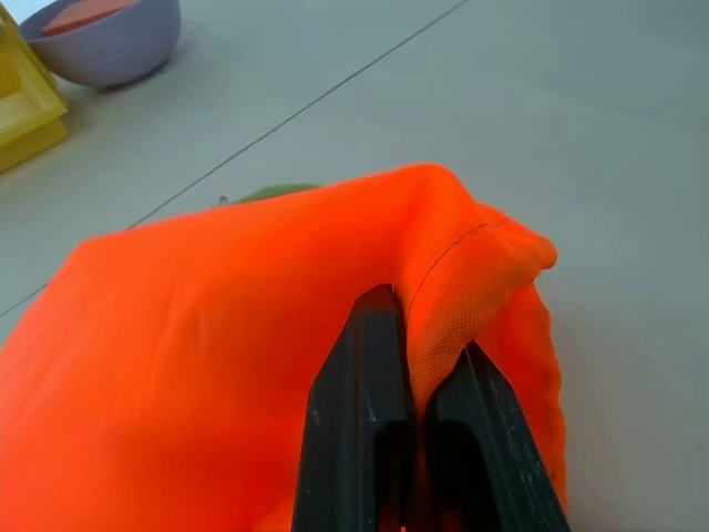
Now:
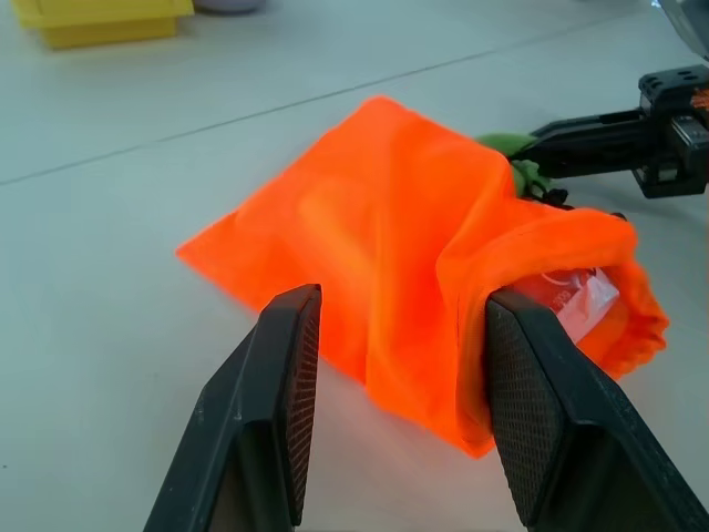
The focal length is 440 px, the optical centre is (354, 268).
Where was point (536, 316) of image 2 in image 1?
on the gripper
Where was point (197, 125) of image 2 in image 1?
hidden
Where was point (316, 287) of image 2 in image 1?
on the gripper
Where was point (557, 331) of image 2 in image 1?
on the gripper
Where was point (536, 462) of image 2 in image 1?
on the gripper
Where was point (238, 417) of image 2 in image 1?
on the gripper
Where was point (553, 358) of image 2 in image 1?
on the gripper
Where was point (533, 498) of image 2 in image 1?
on the gripper
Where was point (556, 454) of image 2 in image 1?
on the gripper
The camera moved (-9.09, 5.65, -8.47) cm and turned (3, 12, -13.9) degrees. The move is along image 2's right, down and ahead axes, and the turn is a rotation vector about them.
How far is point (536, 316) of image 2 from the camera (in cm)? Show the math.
Same point in image 1: it moves with the camera, so can't triangulate
Depth by eye ≈ 7.6 cm
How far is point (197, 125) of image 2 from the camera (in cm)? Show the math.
Same point in image 1: hidden, so can't triangulate
Depth by eye ≈ 28.8 cm
